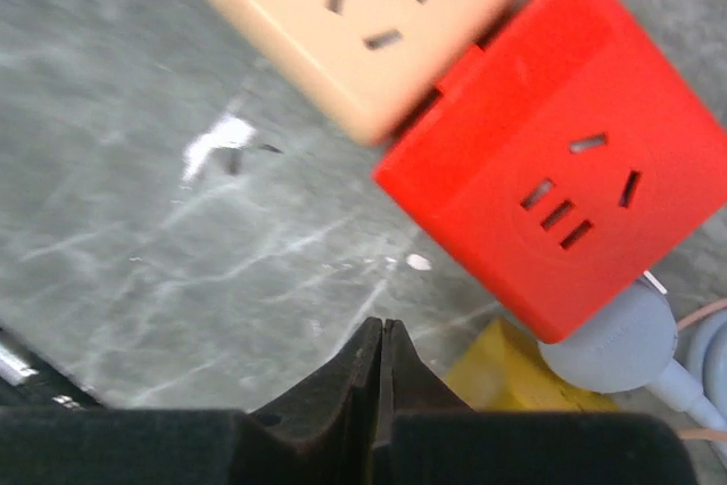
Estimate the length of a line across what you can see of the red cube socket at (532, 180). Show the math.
Physical span ≈ 5.7 cm
Endpoints: (448, 252), (670, 65)
Apparent span = √((670 − 448)² + (252 − 65)²) = 290 px
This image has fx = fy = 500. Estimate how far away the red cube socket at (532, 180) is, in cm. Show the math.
Distance from the camera = focal length × physical span / apparent span = 500 × 5.7 / 290 = 9.8 cm
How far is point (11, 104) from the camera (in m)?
0.18
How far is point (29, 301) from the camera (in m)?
0.20
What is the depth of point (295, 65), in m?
0.11
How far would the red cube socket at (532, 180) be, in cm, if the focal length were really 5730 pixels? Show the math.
Distance from the camera = focal length × physical span / apparent span = 5730 × 5.7 / 290 = 112.6 cm
